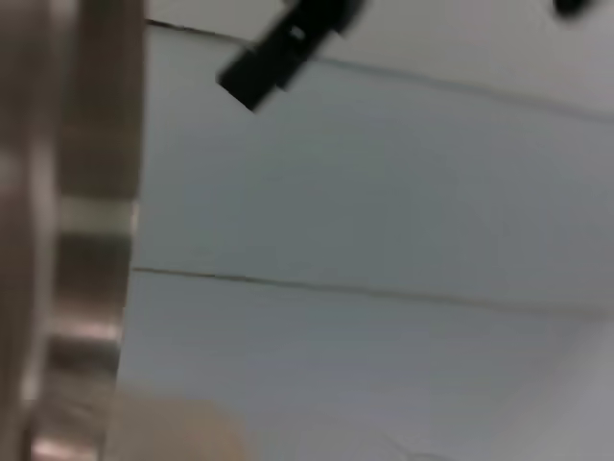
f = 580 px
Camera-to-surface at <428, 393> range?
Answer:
About 526mm.
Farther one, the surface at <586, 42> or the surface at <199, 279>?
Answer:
The surface at <586, 42>.
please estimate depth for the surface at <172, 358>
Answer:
About 490mm.
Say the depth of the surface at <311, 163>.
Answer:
About 680mm.
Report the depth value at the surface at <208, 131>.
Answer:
About 674mm.
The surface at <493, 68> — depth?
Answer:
About 859mm.
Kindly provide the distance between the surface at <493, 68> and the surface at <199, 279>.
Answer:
About 562mm.
